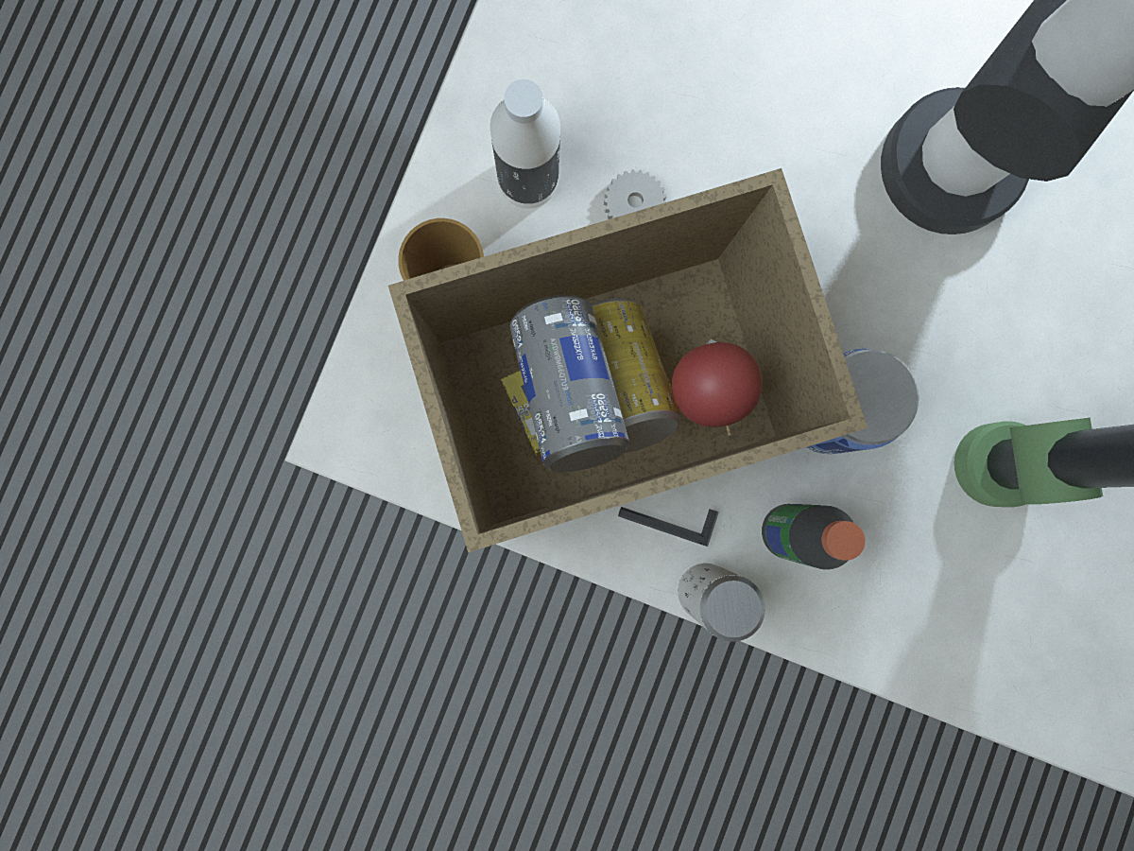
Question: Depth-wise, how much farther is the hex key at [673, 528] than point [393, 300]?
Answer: 20.4 cm

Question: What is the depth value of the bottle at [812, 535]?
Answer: 74.2 cm

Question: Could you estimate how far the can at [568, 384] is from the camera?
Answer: 66.9 cm

